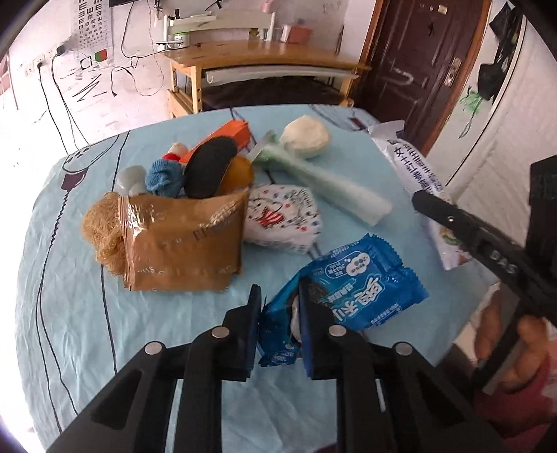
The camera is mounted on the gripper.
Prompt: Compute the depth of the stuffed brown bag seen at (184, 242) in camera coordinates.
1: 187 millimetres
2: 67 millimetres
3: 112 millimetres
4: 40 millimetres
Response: 3: 112 millimetres

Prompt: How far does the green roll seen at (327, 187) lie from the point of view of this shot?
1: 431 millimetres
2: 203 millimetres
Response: 2: 203 millimetres

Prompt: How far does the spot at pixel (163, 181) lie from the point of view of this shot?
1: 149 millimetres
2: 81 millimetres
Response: 1: 149 millimetres

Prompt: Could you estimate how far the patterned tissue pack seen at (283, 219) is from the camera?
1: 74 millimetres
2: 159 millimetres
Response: 2: 159 millimetres

